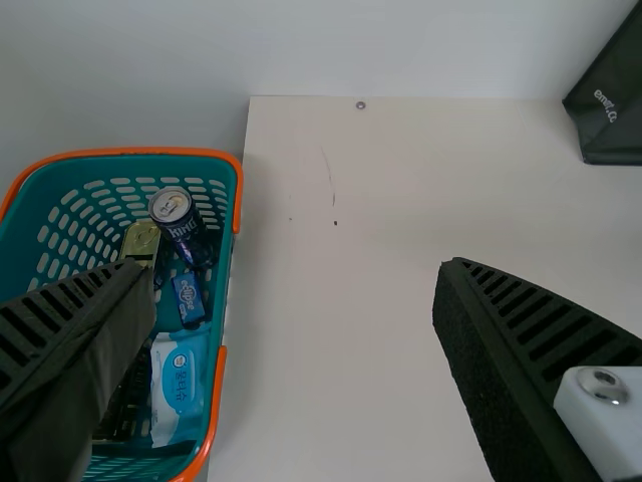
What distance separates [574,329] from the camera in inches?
3.17

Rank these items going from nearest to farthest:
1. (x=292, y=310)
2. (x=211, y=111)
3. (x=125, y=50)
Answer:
(x=292, y=310) < (x=125, y=50) < (x=211, y=111)

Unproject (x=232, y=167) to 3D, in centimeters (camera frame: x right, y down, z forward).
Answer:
(-10.7, -8.1, 47.2)

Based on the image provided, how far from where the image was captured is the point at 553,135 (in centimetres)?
57.2

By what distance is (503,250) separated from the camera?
1.599 ft

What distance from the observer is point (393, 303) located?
45.5 cm

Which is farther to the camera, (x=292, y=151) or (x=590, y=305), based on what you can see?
(x=292, y=151)

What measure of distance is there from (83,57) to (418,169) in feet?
1.59

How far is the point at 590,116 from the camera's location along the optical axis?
547 millimetres

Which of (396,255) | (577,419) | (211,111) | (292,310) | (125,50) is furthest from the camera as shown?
(211,111)

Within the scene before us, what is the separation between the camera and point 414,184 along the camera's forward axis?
0.53 meters

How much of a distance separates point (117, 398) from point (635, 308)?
2.067 ft

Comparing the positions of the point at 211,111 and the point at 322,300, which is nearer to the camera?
the point at 322,300

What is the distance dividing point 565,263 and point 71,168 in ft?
2.07

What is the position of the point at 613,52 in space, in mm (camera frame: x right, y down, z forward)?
(382, -238, 507)

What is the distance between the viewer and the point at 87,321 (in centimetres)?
8.6

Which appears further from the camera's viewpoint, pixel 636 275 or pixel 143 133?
pixel 143 133

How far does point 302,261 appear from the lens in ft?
1.56

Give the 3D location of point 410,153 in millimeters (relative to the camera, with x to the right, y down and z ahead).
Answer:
(126, -115, 552)

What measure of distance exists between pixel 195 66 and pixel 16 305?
53.5 centimetres

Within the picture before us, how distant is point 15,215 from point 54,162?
82mm

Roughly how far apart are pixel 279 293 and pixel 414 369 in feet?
0.57

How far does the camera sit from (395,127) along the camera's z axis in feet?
1.88
